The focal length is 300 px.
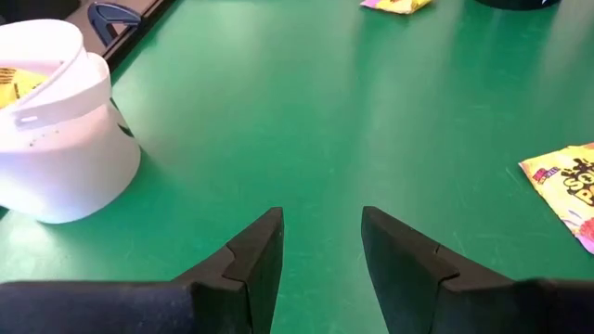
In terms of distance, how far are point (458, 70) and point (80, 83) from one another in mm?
344

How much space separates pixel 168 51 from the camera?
1.391ft

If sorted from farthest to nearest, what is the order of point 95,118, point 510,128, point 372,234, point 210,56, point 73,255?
1. point 210,56
2. point 510,128
3. point 73,255
4. point 95,118
5. point 372,234

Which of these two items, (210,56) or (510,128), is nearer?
(510,128)

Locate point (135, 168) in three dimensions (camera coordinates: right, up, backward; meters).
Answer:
(-0.153, 0.002, -0.281)

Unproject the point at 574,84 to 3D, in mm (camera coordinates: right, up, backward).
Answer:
(264, 82, -286)

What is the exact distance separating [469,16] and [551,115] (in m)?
0.19

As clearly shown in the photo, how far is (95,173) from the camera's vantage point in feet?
0.76

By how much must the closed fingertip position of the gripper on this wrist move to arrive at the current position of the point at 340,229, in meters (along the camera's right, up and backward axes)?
(0.021, -0.025, -0.115)

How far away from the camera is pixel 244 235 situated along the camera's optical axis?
0.262 feet

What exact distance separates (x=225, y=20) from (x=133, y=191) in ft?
1.04

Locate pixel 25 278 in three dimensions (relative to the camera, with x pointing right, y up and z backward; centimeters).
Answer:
(-21.3, -8.5, -23.2)

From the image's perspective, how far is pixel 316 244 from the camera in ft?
0.72

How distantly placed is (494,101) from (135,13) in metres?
0.49

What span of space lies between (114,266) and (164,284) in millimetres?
239

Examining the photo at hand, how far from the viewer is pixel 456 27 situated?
0.37m

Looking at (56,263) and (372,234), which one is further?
(56,263)

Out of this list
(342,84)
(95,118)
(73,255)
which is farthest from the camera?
(342,84)

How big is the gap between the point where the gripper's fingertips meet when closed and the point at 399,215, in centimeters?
13.4

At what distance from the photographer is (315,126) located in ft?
0.97

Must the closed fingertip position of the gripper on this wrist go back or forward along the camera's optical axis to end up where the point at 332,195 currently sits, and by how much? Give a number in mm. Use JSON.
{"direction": "forward", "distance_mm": 135}

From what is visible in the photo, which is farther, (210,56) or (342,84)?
(210,56)

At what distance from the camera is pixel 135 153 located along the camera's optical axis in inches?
11.08

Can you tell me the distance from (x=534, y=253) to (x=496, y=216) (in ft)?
0.10

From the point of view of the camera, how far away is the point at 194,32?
1.477 feet

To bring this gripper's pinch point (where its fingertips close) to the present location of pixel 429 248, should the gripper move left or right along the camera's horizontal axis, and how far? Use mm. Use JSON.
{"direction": "right", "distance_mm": 22}

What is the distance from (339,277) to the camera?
0.667ft
